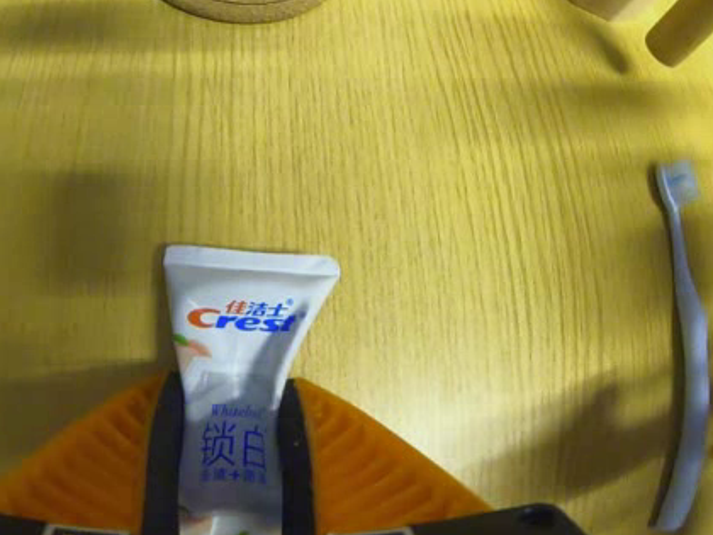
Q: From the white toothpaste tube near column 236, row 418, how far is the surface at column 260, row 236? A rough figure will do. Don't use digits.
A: Six centimetres
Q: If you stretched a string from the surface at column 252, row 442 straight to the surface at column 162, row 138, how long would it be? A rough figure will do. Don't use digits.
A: Eleven centimetres
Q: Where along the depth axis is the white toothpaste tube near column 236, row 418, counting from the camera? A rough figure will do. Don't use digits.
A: Fourteen centimetres
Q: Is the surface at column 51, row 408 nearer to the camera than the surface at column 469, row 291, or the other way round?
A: The surface at column 51, row 408
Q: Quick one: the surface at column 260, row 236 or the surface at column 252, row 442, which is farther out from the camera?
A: The surface at column 260, row 236
